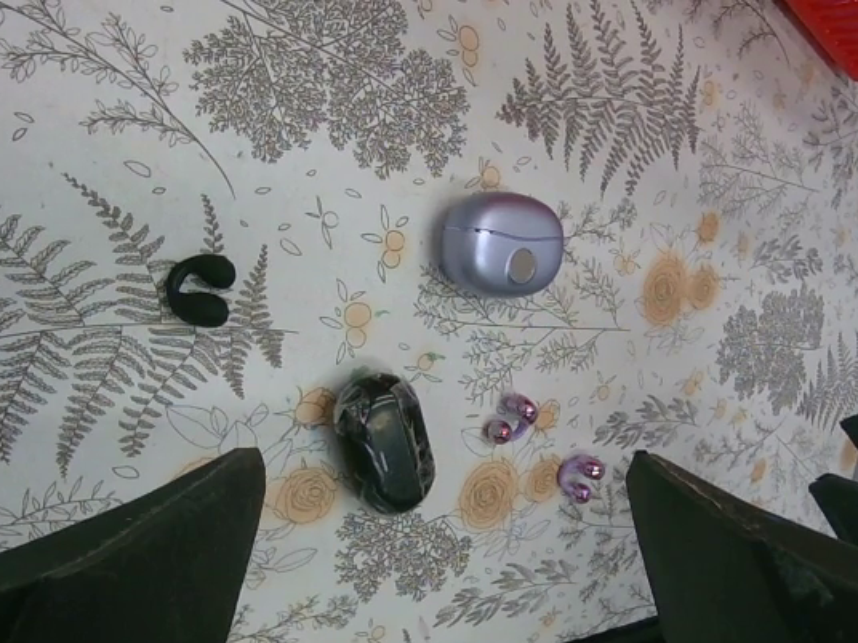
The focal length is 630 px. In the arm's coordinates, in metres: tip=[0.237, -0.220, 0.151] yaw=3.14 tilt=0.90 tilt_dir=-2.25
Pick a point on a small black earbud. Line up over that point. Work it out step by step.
Small black earbud: pixel (205, 311)
Where the gripper would land: (244, 377)
Error right in the picture ≈ -0.017 m
Error up in the picture ≈ 0.028 m
Picture right, in the arm's axes = (cos(yaw), sin(yaw)) = (cos(3.14), sin(3.14)) = (-1.000, 0.002)
Picture up, in the arm's axes = (-sin(yaw), cos(yaw)) = (-0.002, -1.000)
Move = error right × picture right + error up × picture up = -0.017 × (-1.000, 0.002) + 0.028 × (-0.002, -1.000) = (0.017, -0.028) m
Goal = tip + move = (0.237, -0.220) + (0.017, -0.028) = (0.254, -0.248) m
Length of the move = √(0.017² + (-0.028)²) = 0.033 m
Already lined up (within 0.02 m)? 0.033 ≥ 0.02, so no
